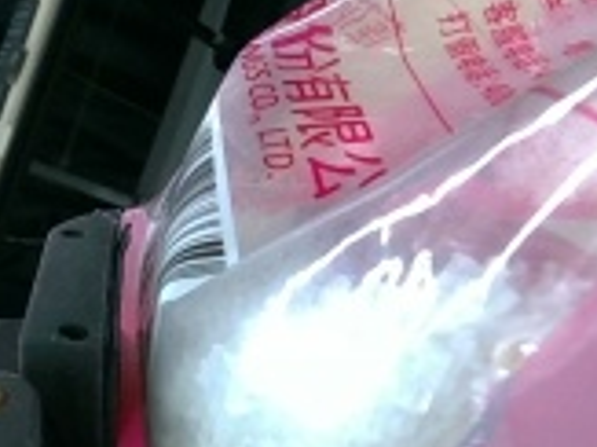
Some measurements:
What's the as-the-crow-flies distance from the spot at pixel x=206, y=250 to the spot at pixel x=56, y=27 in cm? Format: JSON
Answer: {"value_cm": 124}
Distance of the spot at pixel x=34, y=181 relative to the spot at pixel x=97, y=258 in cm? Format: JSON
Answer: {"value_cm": 165}
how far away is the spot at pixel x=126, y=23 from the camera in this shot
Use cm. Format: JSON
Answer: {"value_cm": 185}
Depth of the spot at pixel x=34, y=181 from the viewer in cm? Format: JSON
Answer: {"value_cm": 165}
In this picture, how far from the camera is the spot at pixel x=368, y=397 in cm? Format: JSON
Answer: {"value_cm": 7}
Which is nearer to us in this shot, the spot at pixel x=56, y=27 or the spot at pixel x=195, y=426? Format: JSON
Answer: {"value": "spot at pixel x=195, y=426"}
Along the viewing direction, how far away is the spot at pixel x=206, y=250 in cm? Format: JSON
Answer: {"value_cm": 8}
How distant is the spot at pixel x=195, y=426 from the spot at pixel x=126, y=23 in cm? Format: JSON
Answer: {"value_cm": 189}
